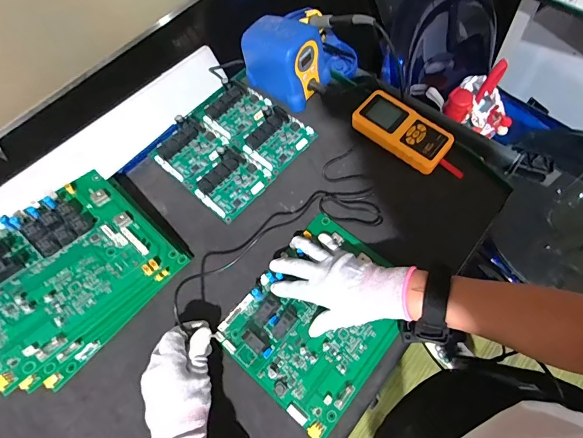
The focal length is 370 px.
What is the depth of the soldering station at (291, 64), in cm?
56.0
